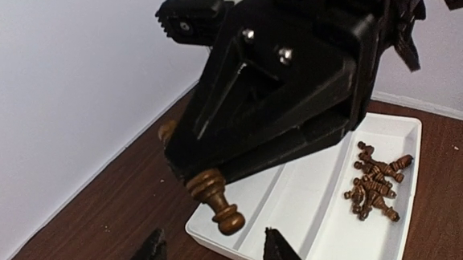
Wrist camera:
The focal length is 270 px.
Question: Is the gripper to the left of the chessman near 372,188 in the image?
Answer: Yes.

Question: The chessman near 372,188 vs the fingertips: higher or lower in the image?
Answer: Higher.

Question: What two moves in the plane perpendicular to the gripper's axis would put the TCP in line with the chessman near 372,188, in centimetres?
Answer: 21.1 centimetres right and 14.5 centimetres down.

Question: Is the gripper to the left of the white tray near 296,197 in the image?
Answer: Yes.

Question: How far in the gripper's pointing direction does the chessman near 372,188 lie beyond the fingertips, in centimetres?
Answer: Approximately 17.2 centimetres.

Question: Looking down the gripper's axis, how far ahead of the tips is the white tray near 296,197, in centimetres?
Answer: Approximately 20.7 centimetres.

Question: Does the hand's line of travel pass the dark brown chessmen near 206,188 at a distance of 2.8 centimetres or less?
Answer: Yes.

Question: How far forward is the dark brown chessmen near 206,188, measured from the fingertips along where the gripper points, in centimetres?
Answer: Approximately 1.8 centimetres.

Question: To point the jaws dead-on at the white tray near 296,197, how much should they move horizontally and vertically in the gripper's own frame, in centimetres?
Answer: 11.5 centimetres right and 18.5 centimetres down.

